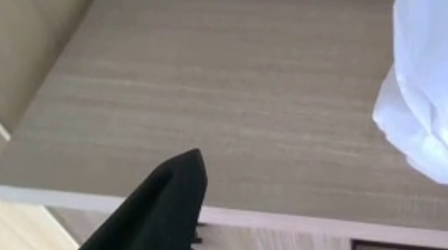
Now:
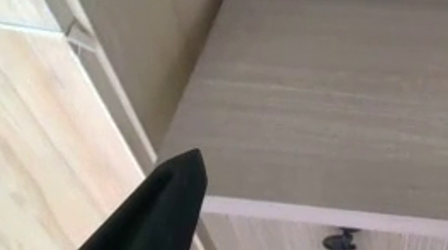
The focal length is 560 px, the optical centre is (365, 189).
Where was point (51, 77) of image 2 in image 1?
out of view
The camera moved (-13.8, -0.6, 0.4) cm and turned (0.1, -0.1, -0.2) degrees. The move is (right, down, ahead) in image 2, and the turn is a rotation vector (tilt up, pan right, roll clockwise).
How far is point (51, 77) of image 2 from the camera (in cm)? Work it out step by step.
In image 1: out of view, so can't triangulate
Depth ≈ 45.5 cm
